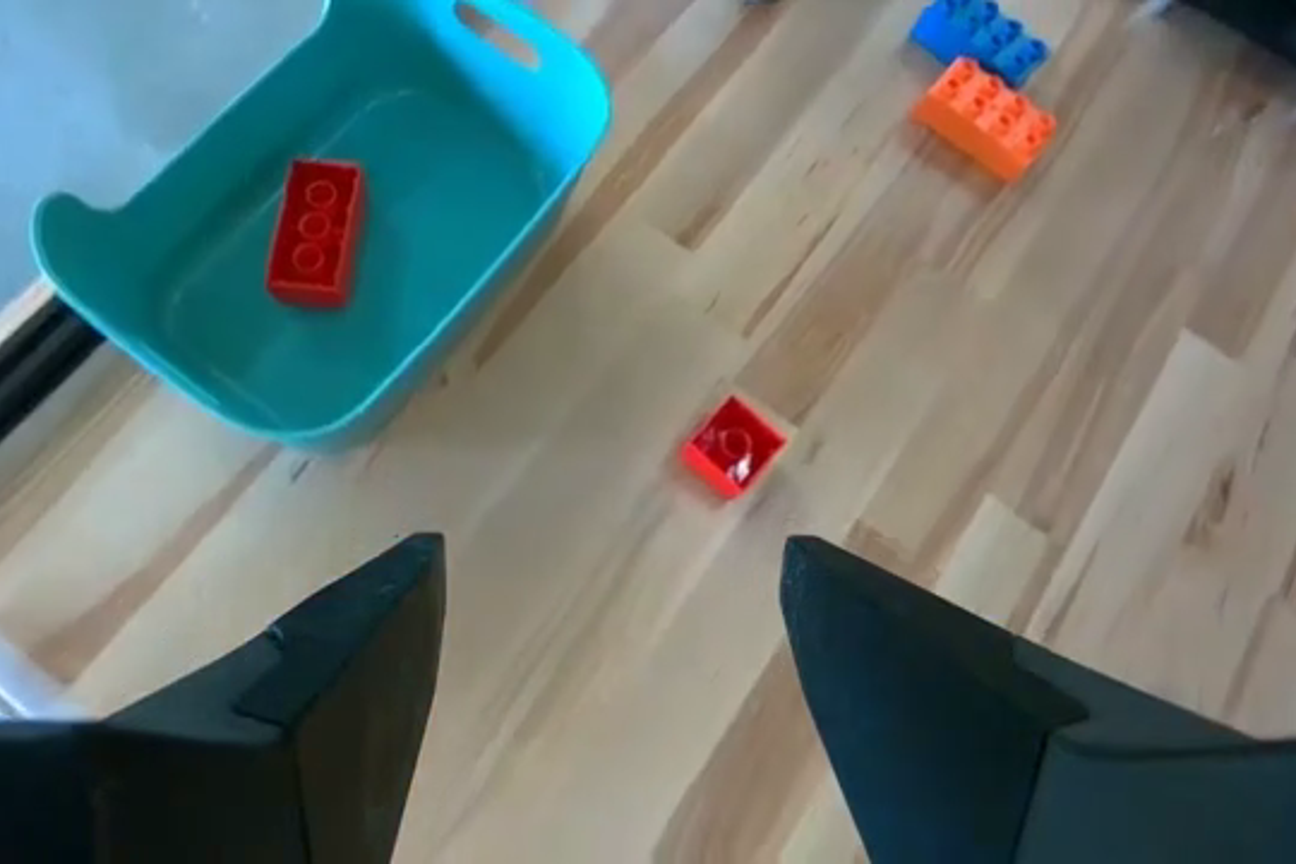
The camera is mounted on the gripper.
Q1. If the wrist camera were aimed at the orange block at (975, 111), which way should it pan to aim at the red block at (315, 243), right or left?
A1. left

Q2. If a gradient fades the image to black at its bottom edge, which of the red block at (315, 243) or the orange block at (975, 111) would be dimmed more?
A2. the red block

Q3. From the camera's view, which side of the red block at (315, 243) faces away from the orange block at (975, 111), right or left, so a sideways reach there won't hit the orange block at (975, 111)?
A3. left

